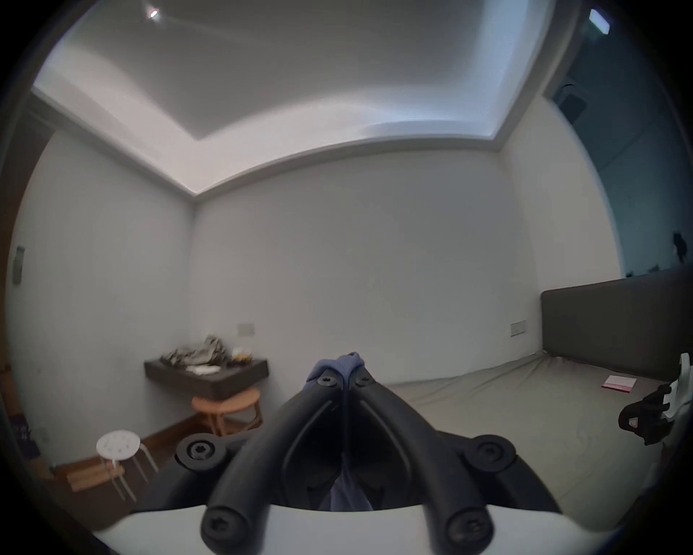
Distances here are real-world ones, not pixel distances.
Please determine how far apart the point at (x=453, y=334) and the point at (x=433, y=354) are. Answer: 0.7 ft
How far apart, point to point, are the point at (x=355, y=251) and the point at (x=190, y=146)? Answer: 6.3 ft
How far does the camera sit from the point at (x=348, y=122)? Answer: 4.9 ft
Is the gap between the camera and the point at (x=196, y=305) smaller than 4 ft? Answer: Nope
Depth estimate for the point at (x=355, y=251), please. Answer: 4.9 ft
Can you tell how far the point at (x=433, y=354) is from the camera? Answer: 4.3 ft
